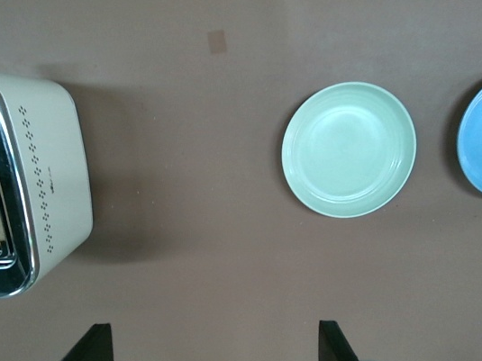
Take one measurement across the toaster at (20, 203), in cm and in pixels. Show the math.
Real size ≈ 24.4 cm
Endpoints: (20, 76), (20, 293)
Size in pixels = 293 − 76 = 217 px
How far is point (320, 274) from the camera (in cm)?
58.4
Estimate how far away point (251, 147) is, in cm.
53.0
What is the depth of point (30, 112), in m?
0.383
